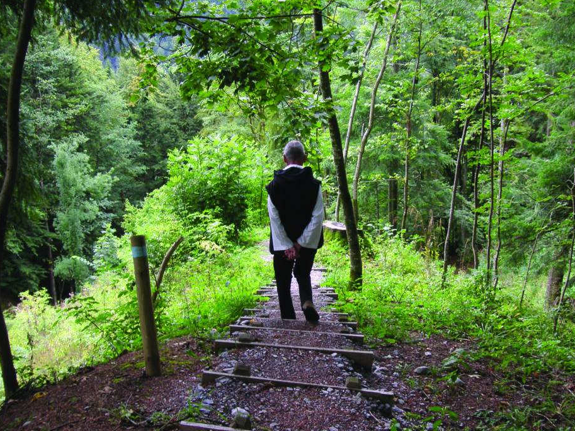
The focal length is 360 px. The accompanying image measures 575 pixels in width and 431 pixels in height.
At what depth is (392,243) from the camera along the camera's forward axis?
10537 mm

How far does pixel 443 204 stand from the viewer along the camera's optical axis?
16819 millimetres

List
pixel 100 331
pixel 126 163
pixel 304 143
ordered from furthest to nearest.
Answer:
pixel 126 163, pixel 304 143, pixel 100 331

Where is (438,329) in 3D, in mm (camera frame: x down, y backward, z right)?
(1627, -4994, 2159)

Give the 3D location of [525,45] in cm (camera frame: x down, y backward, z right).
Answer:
(-529, -1091, 742)

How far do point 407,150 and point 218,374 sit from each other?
36.4 ft

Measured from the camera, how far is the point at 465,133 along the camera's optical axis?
7391 mm

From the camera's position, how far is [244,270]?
8208mm

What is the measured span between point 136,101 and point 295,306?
3.90m

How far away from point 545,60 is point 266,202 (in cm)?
1048

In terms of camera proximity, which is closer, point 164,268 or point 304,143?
point 164,268

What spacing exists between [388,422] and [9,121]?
405cm

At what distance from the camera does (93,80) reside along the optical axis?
28.7 m

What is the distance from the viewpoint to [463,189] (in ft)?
67.4

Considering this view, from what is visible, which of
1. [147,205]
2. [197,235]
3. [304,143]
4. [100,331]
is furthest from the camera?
[147,205]

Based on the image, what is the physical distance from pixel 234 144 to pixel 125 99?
2846cm

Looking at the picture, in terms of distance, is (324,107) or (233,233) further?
(233,233)

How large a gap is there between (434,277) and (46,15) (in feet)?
26.0

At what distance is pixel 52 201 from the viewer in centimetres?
430

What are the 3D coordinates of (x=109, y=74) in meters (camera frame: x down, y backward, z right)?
(-13.32, -34.56, -16.75)

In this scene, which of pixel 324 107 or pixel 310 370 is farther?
pixel 324 107

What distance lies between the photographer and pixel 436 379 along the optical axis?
363cm

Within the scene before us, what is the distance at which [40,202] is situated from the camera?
153 inches
